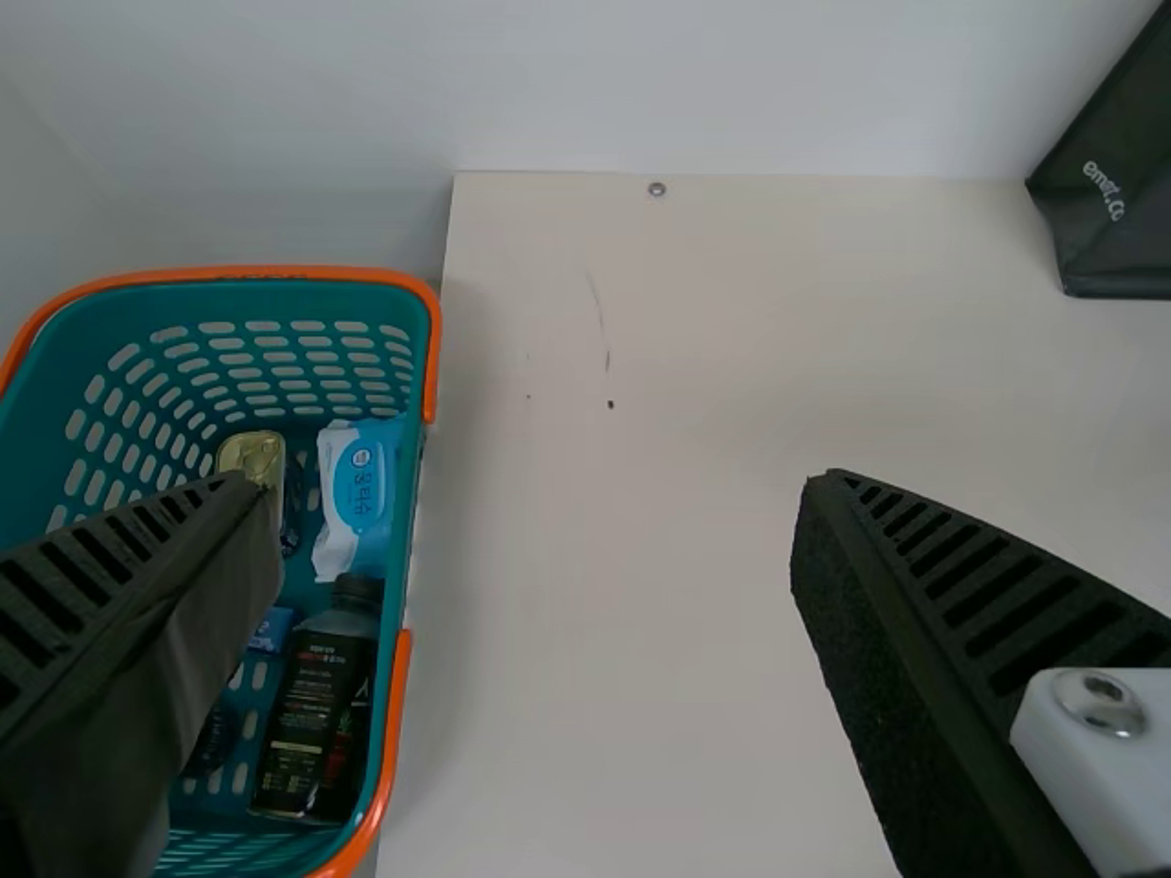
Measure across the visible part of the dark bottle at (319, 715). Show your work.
True size ~ 16.1 cm
Edges: (302, 816), (344, 575)
Size in the image = sqrt((344 - 302)**2 + (816 - 575)**2) = 245 px
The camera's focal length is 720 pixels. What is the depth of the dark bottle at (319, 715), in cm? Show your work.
Distance = focal length * true size / size in the image = 720 * 16.1 / 245 = 47.3 cm
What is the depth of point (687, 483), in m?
0.473
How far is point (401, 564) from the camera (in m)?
0.384
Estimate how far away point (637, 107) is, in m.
0.537
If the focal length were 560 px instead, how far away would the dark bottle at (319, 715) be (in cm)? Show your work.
Distance = focal length * true size / size in the image = 560 * 16.1 / 245 = 36.8 cm
